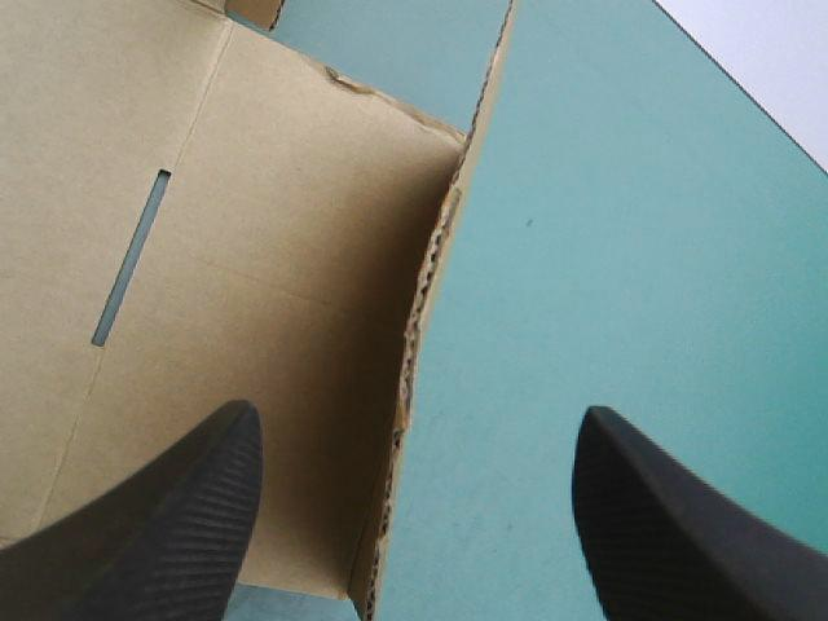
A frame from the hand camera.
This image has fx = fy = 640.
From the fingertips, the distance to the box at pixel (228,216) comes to 13 cm.
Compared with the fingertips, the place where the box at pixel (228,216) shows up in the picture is higher.
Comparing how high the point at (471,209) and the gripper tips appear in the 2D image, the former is higher.
